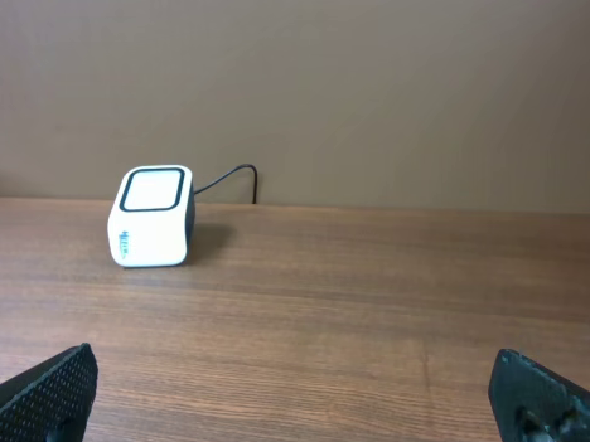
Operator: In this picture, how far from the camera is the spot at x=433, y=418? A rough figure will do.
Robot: Approximately 12 inches.
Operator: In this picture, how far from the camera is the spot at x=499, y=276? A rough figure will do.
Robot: Approximately 18 inches.
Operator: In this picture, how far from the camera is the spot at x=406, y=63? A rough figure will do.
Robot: Approximately 21 inches.
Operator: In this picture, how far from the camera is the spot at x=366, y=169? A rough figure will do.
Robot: Approximately 24 inches.
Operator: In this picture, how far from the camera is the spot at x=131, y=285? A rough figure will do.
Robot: Approximately 18 inches.
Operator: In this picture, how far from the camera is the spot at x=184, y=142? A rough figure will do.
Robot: Approximately 24 inches.
